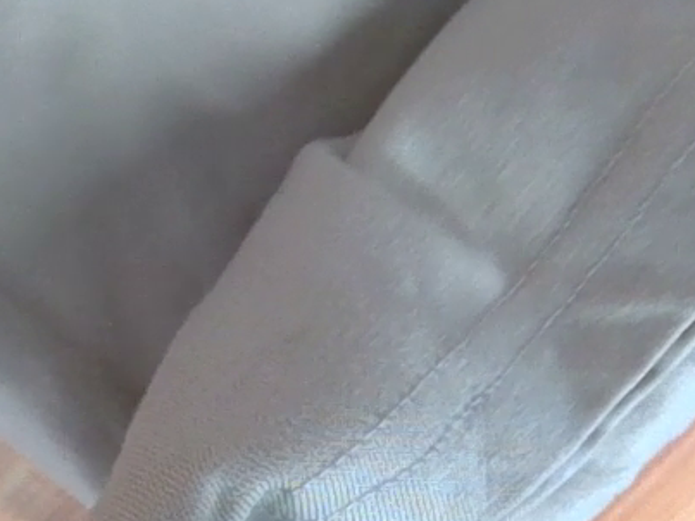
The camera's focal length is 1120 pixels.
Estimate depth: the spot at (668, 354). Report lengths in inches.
6 inches
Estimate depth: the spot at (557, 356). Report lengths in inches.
6 inches
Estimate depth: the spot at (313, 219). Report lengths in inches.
6 inches
